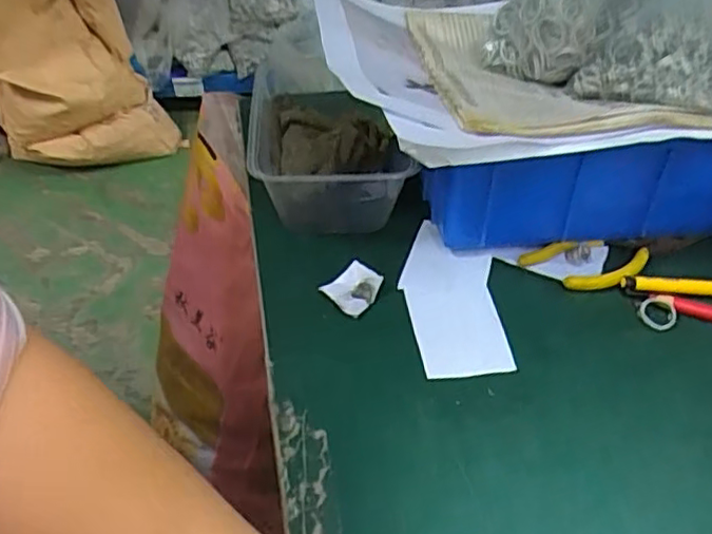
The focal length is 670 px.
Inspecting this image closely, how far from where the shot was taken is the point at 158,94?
2337 millimetres

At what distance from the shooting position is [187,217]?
0.700m

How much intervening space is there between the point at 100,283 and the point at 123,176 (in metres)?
0.542

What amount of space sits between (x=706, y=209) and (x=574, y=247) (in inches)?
3.48

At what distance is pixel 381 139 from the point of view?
18.90 inches

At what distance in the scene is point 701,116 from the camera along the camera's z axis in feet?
1.272

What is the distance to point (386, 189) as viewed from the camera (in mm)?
471

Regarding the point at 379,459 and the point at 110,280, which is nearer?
the point at 379,459

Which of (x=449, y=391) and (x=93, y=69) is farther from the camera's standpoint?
(x=93, y=69)

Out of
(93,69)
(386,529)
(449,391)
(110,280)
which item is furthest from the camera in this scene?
(93,69)

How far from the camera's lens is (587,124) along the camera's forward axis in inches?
14.72

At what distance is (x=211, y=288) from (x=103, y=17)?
1.886 meters

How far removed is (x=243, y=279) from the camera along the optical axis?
652 millimetres

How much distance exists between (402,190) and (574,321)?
0.149 metres

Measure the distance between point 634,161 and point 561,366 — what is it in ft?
0.429

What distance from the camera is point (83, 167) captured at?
2.017 metres

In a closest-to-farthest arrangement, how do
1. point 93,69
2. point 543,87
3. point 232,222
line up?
1. point 543,87
2. point 232,222
3. point 93,69

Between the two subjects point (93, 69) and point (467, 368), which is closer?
point (467, 368)

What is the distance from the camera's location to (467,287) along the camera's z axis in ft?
1.390

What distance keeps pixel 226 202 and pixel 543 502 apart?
0.410 metres

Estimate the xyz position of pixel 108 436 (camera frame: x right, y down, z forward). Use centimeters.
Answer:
(-9.9, 6.7, 27.0)

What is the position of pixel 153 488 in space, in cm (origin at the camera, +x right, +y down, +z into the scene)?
(-7.7, 8.4, 25.6)

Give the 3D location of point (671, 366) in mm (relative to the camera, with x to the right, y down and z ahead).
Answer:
(183, 58, 387)
